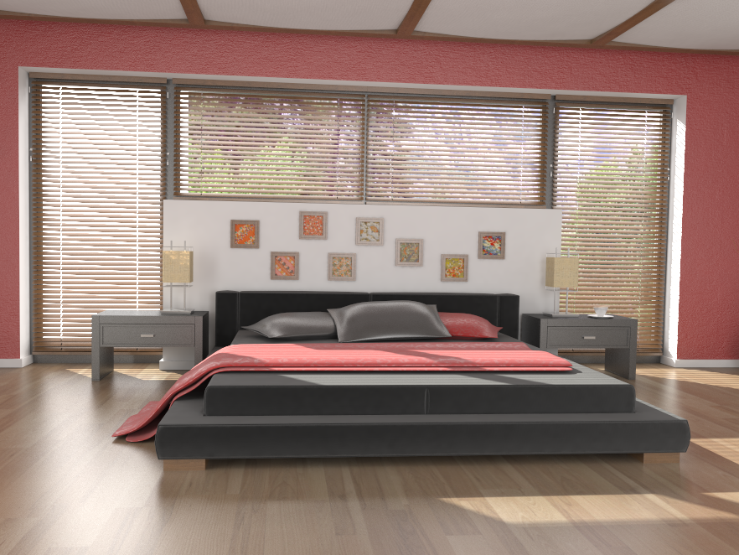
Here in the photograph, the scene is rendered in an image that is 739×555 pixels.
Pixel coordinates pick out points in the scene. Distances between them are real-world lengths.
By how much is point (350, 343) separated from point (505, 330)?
5.22 ft

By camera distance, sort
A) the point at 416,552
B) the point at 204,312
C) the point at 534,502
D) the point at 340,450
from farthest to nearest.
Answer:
the point at 204,312, the point at 340,450, the point at 534,502, the point at 416,552

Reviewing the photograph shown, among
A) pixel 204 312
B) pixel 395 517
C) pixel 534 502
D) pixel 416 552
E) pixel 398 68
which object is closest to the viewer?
pixel 416 552

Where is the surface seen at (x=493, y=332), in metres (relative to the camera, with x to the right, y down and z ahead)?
(0.80, 0.35, 4.78)

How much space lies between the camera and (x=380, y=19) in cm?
483

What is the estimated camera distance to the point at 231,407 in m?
3.04

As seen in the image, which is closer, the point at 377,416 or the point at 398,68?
the point at 377,416

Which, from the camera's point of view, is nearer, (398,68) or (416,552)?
(416,552)

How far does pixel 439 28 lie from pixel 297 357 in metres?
2.68

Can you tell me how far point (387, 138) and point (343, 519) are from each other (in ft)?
12.3

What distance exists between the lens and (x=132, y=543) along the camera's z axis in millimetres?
2180

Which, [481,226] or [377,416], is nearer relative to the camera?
[377,416]

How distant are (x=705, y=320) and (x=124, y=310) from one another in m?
4.38

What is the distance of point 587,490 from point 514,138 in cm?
356

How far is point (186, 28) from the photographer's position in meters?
5.09

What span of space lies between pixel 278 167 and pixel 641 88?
2820 mm

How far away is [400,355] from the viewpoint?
366 centimetres

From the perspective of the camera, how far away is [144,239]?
549 centimetres

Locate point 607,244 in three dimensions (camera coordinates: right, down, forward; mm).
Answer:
(1881, -262, 5889)

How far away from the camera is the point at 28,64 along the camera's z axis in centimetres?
517

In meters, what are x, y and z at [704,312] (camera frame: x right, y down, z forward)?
(2.62, 0.27, 5.81)

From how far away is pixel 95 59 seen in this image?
206 inches

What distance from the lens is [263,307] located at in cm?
513
